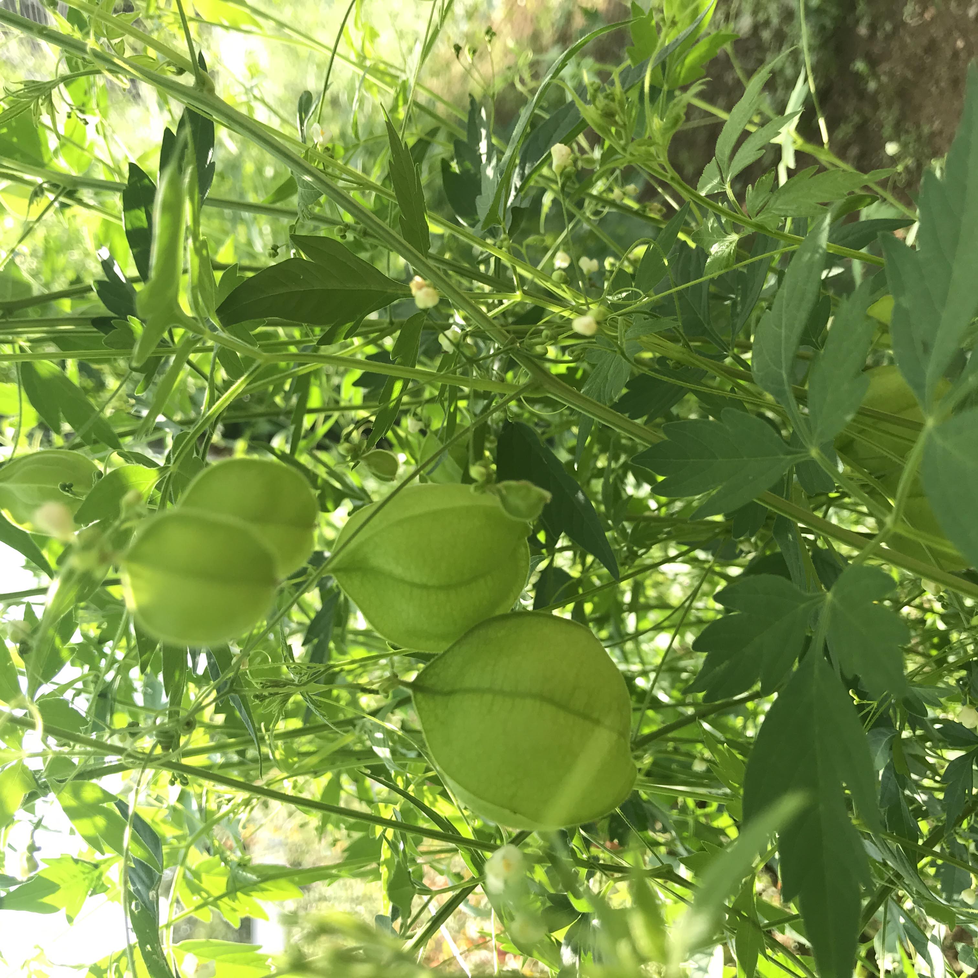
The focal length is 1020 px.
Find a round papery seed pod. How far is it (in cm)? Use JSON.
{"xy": [529, 723], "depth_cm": 14.0}
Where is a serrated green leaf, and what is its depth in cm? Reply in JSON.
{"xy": [788, 319], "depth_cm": 13.8}
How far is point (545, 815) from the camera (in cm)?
14.0
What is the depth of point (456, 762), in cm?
14.4
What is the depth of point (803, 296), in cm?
13.6
